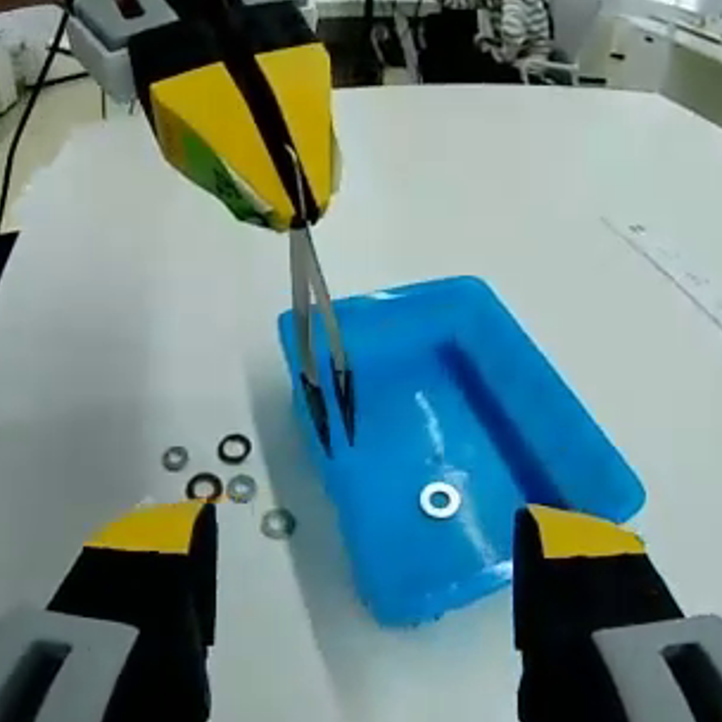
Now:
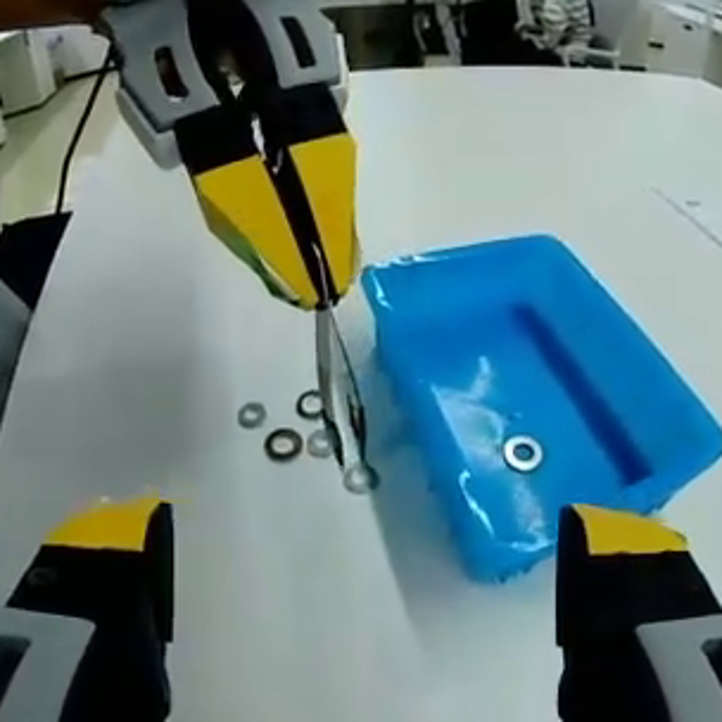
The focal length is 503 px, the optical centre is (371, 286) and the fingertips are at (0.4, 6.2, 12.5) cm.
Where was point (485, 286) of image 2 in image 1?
[412, 329]
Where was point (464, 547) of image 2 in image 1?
[375, 594]
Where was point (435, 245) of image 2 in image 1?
[365, 289]
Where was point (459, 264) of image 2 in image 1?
[388, 307]
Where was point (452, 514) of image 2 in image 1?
[365, 561]
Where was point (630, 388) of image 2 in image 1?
[552, 436]
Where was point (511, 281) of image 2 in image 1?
[437, 325]
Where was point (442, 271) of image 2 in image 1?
[372, 315]
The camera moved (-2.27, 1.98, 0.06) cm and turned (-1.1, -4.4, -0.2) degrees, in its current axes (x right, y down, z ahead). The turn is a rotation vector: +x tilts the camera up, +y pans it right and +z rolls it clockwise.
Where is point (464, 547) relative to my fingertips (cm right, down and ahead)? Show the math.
Same point in image 1: (375, 594)
Lens distortion: too large to triangulate
Estimated depth ≈ 18.4 cm
Right of the camera ≈ 3.8 cm
Down from the camera ≈ 10.7 cm
From the fingertips = (right, down, depth) - fingertips = (3.8, 10.7, 18.4) - (0.4, 6.2, 12.5) = (3.4, 4.5, 5.9) cm
Between the fingers? no
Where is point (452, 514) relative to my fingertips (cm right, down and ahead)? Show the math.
Same point in image 1: (365, 561)
Lens distortion: too large to triangulate
Estimated depth ≈ 19.3 cm
Right of the camera ≈ 3.4 cm
Down from the camera ≈ 9.5 cm
From the fingertips = (right, down, depth) - fingertips = (3.4, 9.5, 19.3) - (0.4, 6.2, 12.5) = (3.0, 3.3, 6.8) cm
Between the fingers? no
